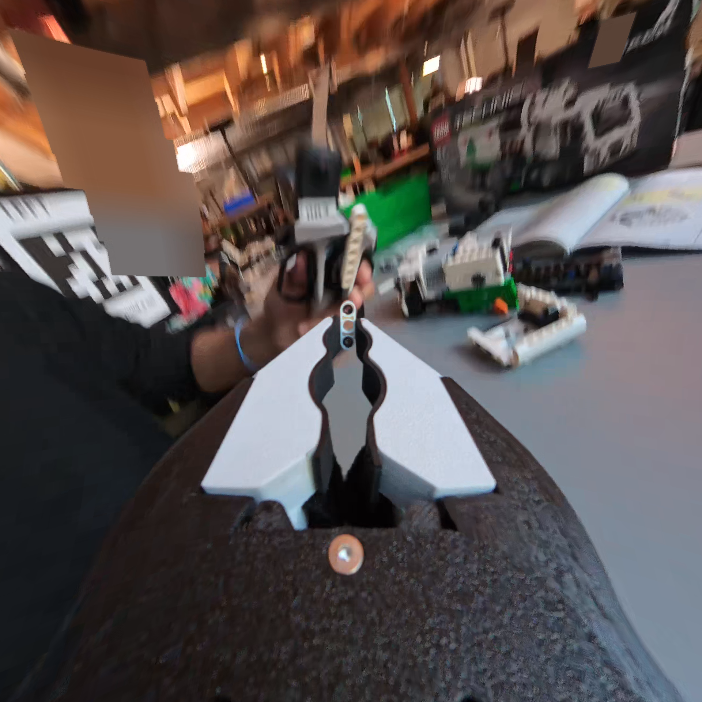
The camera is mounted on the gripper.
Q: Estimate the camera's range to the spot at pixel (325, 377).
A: Approximately 104 mm.
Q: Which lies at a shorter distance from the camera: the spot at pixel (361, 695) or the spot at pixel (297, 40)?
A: The spot at pixel (361, 695).
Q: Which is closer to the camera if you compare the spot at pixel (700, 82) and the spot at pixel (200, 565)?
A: The spot at pixel (200, 565).
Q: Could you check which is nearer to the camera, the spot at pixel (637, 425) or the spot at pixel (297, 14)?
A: The spot at pixel (637, 425).
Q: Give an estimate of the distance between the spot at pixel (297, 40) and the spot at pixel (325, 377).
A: Approximately 7104 mm.
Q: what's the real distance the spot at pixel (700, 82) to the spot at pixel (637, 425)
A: Approximately 1546 mm.
